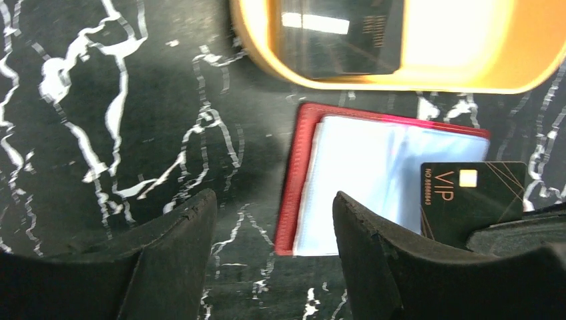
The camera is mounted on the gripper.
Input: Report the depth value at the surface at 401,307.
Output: 2.7 inches
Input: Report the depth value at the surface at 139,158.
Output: 6.2 inches
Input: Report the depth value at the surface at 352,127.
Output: 7.1 inches
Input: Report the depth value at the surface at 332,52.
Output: 5.5 inches
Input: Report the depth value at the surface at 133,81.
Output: 5.7 inches
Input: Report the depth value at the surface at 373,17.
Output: 5.5 inches
